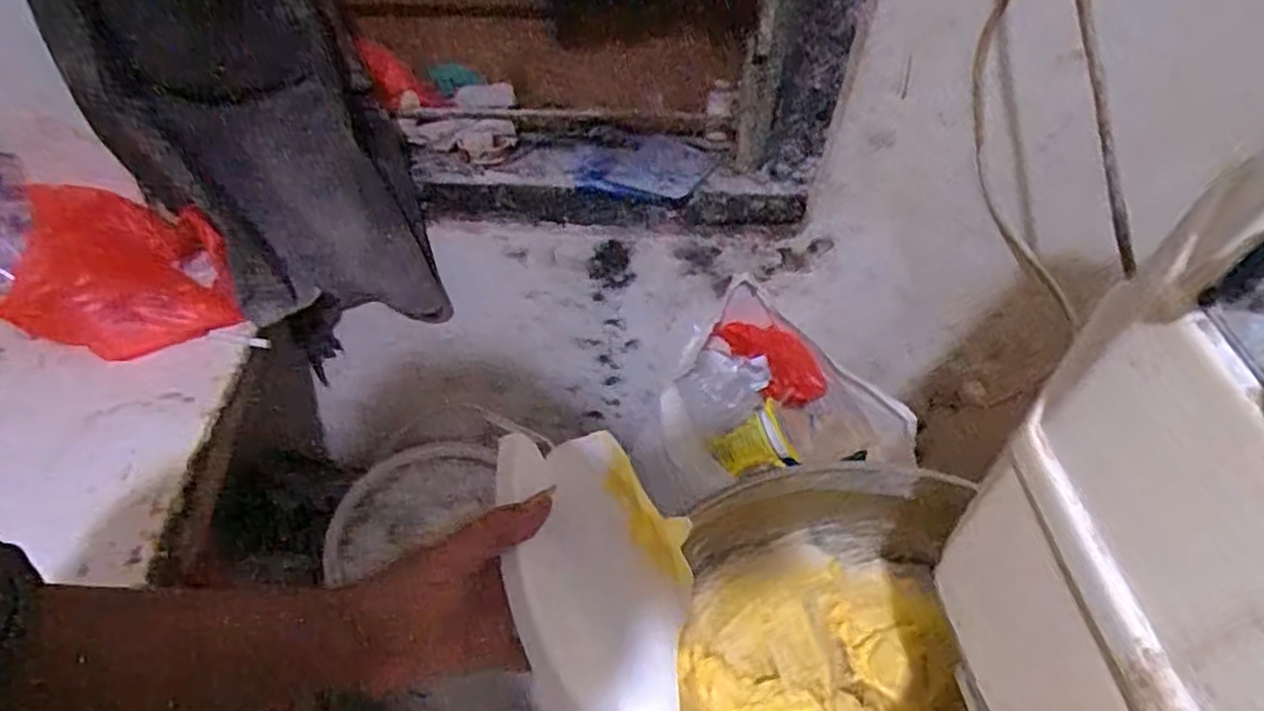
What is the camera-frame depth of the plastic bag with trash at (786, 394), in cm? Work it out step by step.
Edges: (659, 417), (917, 417)
Physical span across the view ≈ 30.2 cm
Span in the image = 917 - 659 = 258 px
Focal length ≈ 750 px
Distance from the camera = focal length · physical span / span in the image = 750 · 30.2 / 258 = 87.8 cm
